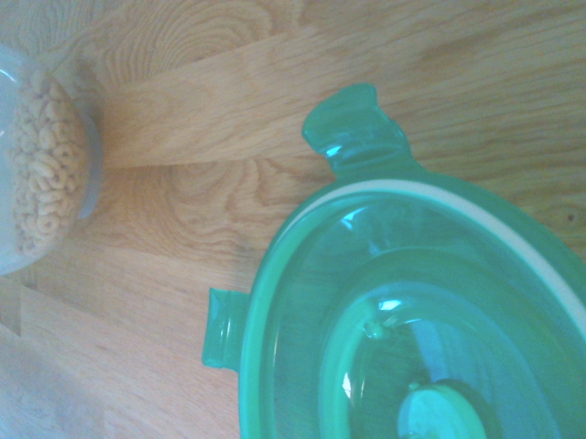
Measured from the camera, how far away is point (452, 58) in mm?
173

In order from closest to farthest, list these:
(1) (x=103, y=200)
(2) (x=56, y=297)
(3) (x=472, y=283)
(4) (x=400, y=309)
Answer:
(3) (x=472, y=283) → (4) (x=400, y=309) → (1) (x=103, y=200) → (2) (x=56, y=297)

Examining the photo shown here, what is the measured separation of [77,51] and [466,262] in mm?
354

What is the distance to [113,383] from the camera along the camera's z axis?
0.369 m

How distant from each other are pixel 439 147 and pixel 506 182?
26mm

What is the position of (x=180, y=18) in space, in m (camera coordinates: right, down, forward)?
(-0.061, -0.105, 0.299)

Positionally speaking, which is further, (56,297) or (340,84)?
(56,297)

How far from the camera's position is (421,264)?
6.93 inches

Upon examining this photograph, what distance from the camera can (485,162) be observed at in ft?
0.540

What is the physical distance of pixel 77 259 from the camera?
416 mm

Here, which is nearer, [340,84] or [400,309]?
[400,309]

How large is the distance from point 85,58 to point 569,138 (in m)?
0.350

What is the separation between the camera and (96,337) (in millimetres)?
388

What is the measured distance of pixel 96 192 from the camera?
381mm

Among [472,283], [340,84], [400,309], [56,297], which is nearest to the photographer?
[472,283]

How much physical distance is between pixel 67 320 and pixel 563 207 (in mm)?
385

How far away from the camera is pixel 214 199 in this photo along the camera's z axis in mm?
275

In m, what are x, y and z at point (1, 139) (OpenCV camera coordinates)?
(-0.182, -0.047, 0.349)

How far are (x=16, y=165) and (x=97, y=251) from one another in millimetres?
79

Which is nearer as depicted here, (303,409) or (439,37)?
(439,37)

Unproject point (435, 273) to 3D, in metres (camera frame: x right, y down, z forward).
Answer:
(0.044, 0.018, 0.172)

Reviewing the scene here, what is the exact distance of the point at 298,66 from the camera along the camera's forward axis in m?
0.227

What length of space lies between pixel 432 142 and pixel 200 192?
14.2cm
